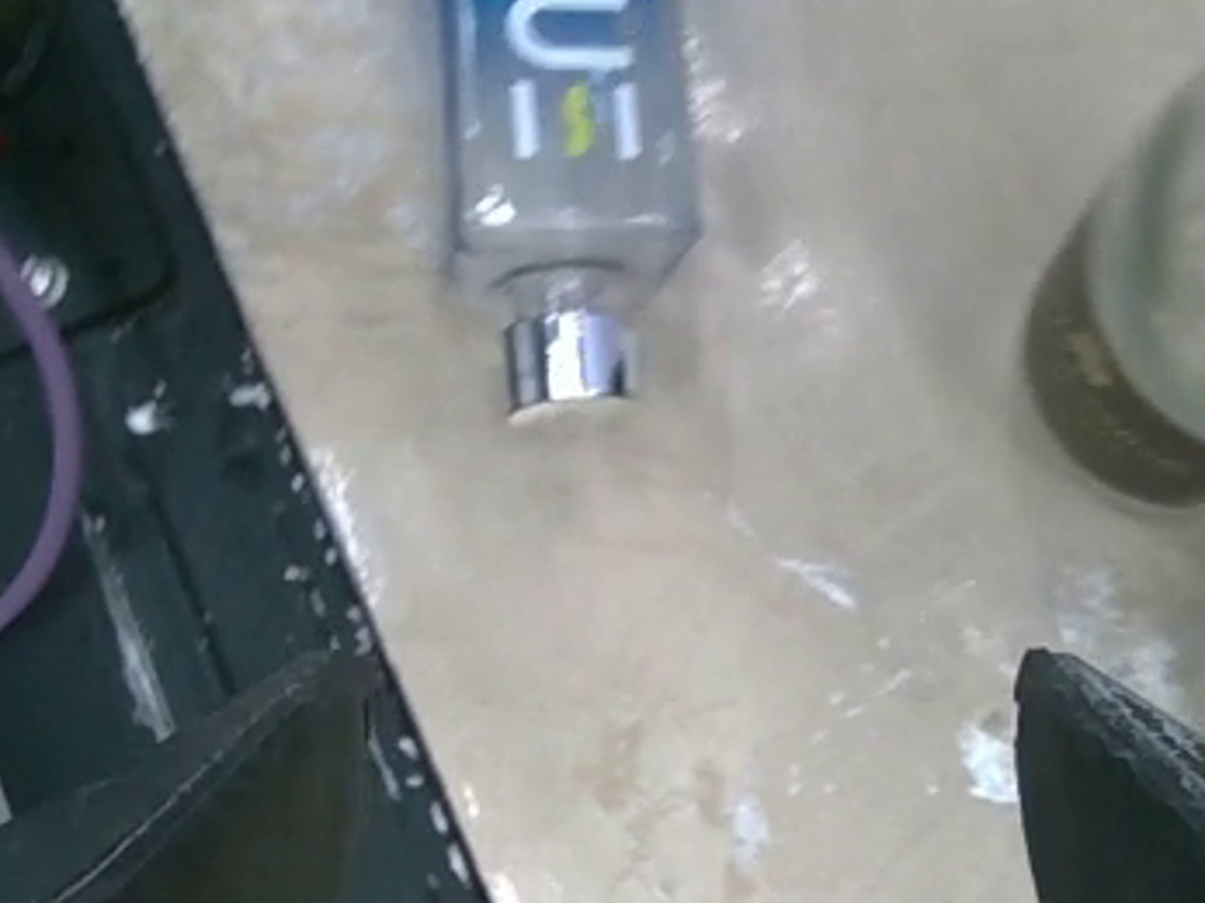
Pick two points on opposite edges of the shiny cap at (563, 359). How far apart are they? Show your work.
Actual span ≈ 2.9 cm
Endpoints: (511, 368), (627, 349)
Span in pixels = sqrt((627 - 511)^2 + (368 - 349)^2) = 118 px
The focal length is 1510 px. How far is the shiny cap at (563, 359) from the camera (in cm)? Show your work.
Distance from the camera = focal length * actual span / span in pixels = 1510 * 2.9 / 118 = 37.1 cm
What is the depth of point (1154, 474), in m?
0.354
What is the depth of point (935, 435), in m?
0.426
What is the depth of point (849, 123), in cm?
43.9
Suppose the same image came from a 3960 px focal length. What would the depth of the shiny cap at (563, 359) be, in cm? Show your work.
Distance from the camera = focal length * actual span / span in pixels = 3960 * 2.9 / 118 = 97.3 cm
